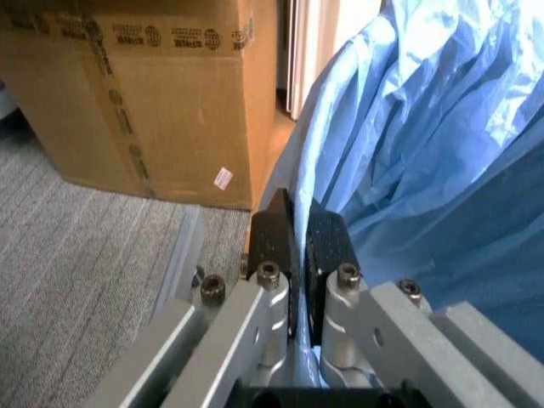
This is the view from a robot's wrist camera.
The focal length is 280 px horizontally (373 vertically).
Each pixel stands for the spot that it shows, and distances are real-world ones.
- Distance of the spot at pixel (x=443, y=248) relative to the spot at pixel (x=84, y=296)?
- Somewhere around 633 millimeters.
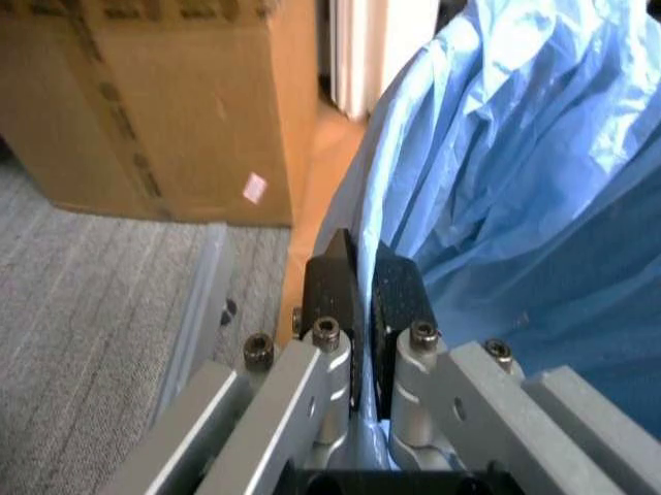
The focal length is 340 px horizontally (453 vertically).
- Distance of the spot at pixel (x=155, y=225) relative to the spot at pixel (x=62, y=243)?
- Somewhere around 181 millimeters.
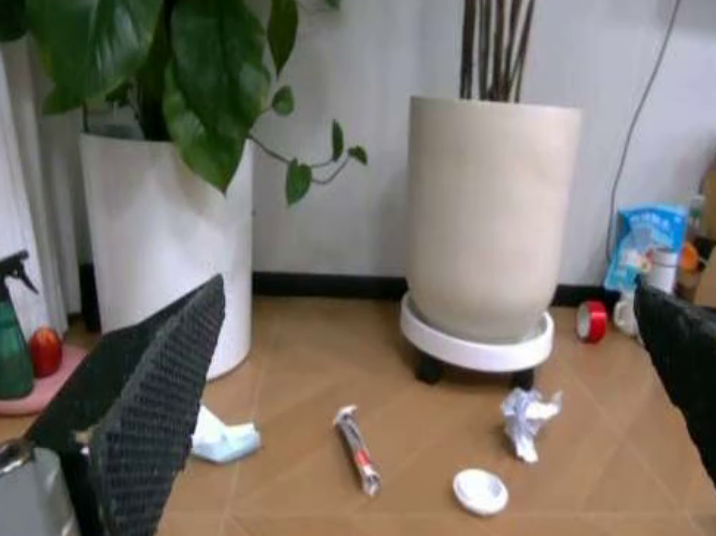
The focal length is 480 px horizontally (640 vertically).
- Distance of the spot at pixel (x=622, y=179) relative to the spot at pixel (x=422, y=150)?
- Somewhere around 865 millimeters.
